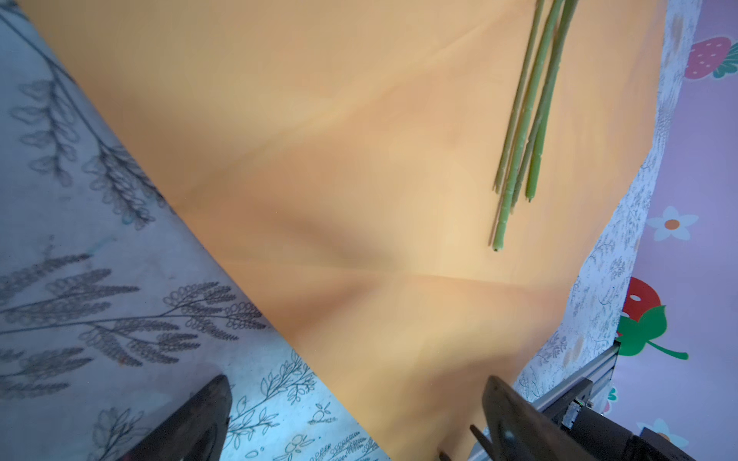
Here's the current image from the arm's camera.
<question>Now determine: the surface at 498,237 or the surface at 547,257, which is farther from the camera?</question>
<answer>The surface at 547,257 is farther.</answer>
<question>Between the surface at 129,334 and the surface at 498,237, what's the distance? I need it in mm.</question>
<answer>They're about 193 mm apart.</answer>
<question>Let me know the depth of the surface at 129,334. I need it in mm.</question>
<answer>It's about 77 mm away.</answer>
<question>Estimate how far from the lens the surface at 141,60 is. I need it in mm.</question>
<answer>The camera is 67 mm from the surface at 141,60.</answer>
